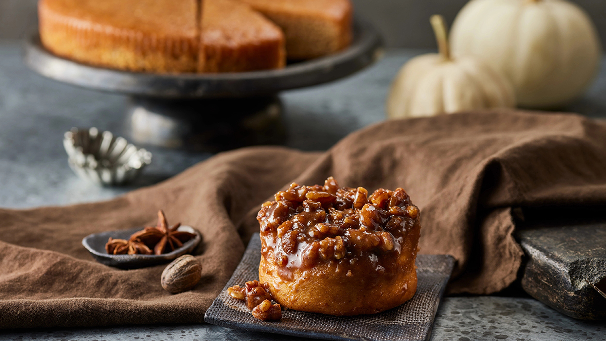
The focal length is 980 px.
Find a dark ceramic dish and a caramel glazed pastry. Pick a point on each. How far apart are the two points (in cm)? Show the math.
Dark ceramic dish: at (135, 259), depth ≈ 57.5 cm
Caramel glazed pastry: at (339, 249), depth ≈ 51.6 cm
Gap across the image ≈ 11.8 cm
Depth gap = 57.5 − 51.6 = 5.9 cm
Distance = √(gap across the image² + depth gap²) = √(11.8² + 5.9²) = 13.2 cm
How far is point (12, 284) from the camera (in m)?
0.552
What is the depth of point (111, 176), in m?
0.714
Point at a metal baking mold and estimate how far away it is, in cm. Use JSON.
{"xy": [104, 156], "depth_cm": 73.2}
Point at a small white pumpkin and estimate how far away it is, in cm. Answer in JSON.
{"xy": [446, 83], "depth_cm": 79.3}
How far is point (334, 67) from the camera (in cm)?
74.1
